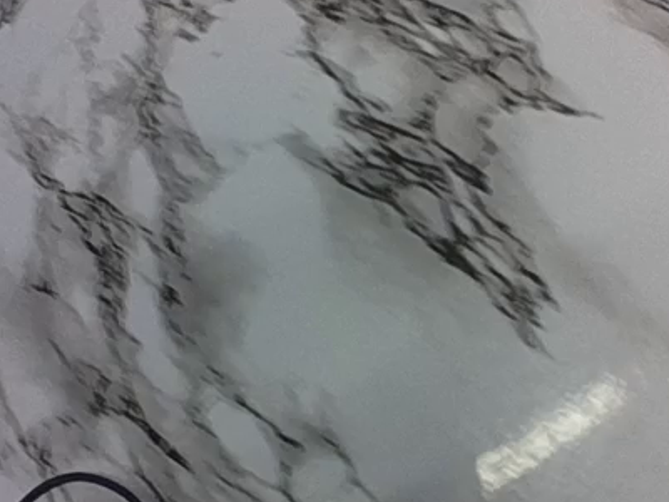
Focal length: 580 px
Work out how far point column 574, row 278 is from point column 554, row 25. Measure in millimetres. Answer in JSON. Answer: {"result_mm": 71}
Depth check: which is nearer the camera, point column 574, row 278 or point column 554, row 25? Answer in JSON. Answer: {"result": "point column 574, row 278"}
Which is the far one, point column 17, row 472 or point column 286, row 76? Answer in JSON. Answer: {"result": "point column 286, row 76"}
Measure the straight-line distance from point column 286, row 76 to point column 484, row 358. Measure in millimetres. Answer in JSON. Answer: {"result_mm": 85}
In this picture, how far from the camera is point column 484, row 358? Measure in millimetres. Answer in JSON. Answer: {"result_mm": 107}
